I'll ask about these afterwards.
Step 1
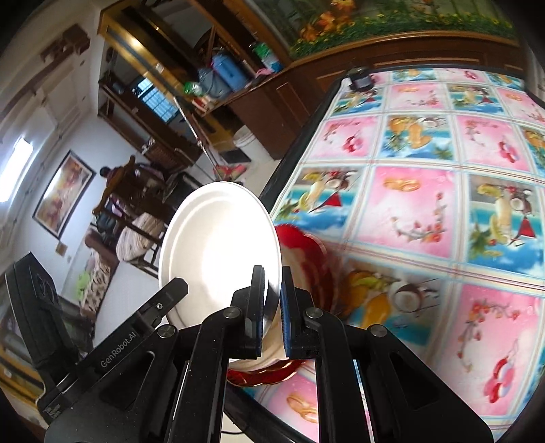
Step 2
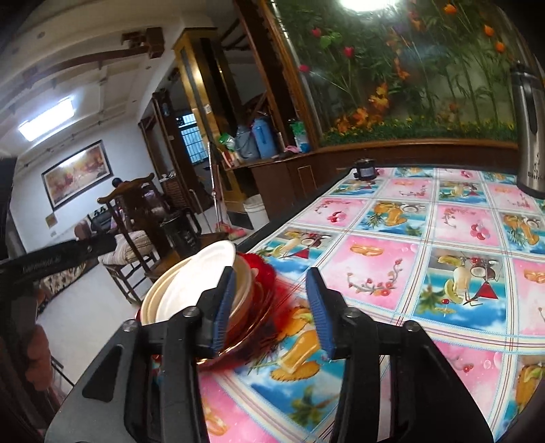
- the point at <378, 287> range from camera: 0.221 meters.
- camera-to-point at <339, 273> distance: 0.270 meters.
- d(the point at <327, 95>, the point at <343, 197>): 1.149 meters.
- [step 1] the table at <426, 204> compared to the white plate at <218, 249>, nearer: The white plate.
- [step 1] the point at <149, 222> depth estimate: 1.325 meters.
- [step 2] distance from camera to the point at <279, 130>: 1.592 meters.
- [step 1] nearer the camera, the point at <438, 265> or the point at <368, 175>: The point at <438, 265>.
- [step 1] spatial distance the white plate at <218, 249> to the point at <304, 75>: 1.411 meters.
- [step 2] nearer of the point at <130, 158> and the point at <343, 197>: The point at <343, 197>.
